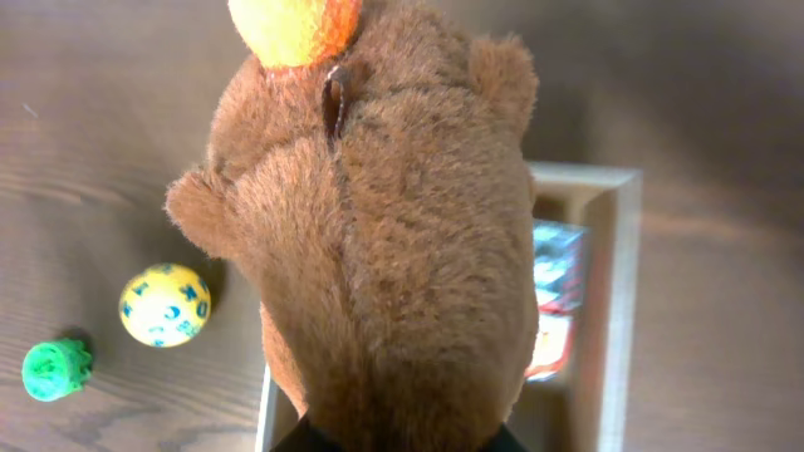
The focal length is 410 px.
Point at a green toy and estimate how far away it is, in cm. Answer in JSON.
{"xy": [57, 363], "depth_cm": 36.3}
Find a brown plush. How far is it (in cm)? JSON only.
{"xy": [367, 217], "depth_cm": 6.6}
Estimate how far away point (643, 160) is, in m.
0.297
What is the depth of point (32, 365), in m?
0.364
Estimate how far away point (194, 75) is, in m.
0.385
